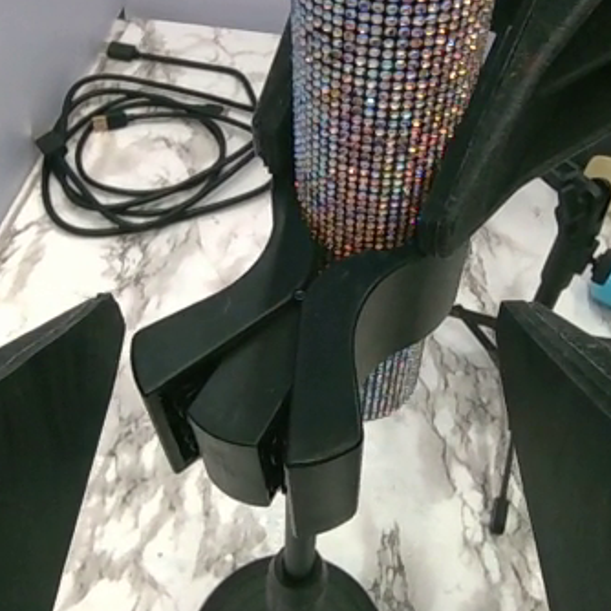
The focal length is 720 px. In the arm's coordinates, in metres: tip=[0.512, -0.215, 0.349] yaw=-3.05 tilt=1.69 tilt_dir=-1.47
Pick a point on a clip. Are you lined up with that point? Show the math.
Clip: at (286, 396)
Where the gripper would land if it went straight down: (312, 320)
Gap right in the image: about -0.005 m
Gap up in the image: about -0.018 m
Image right, in the arm's axes = (cos(yaw), sin(yaw)) = (cos(-3.05), sin(-3.05)) = (-0.996, -0.091)
Image up, in the arm's axes = (-sin(yaw), cos(yaw)) = (0.091, -0.996)
Move = gap right * image right + gap up * image up = -0.005 * (-0.996, -0.091) + (-0.018) * (0.091, -0.996) = (0.003, 0.018) m
Target = tip + move = (0.512, -0.215) + (0.003, 0.018) = (0.515, -0.197) m
Distance to move = sqrt(0.003^2 + 0.018^2) = 0.018 m
Lined up (within 0.02 m)? 0.018 < 0.02, so yes
